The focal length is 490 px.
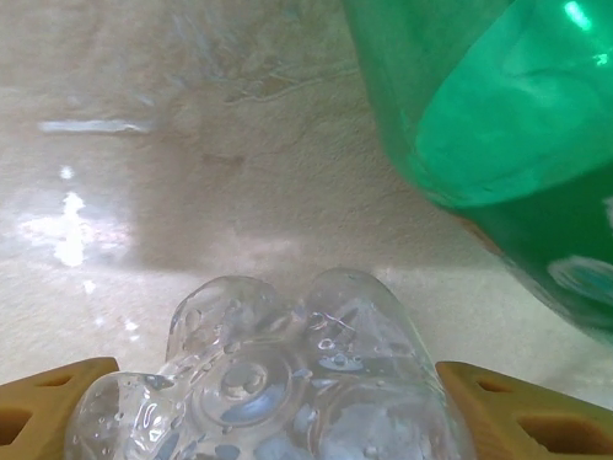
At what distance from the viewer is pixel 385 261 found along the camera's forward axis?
11.6cm

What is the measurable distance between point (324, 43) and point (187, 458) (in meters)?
0.076

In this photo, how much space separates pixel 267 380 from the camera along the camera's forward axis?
0.064 m

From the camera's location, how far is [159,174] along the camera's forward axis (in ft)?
0.346

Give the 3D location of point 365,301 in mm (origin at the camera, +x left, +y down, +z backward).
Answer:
(-10, 12, -81)

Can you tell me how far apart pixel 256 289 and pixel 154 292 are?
0.046 meters

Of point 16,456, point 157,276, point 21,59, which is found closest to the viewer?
point 16,456

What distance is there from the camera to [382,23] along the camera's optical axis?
93mm

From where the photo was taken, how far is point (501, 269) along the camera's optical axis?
0.118m

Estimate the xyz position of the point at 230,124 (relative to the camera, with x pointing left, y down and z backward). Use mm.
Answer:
(16, -22, -101)

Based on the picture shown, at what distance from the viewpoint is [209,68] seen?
96mm

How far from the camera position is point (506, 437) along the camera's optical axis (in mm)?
72

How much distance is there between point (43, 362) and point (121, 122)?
0.234 feet

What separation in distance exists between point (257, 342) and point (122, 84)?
6.2 cm

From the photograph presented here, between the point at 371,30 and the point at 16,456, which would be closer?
the point at 16,456

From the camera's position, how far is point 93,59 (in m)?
0.094

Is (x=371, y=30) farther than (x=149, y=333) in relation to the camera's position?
No

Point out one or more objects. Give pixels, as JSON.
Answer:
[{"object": "clear bottle", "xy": [265, 380]}, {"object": "green bottle", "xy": [523, 103]}]
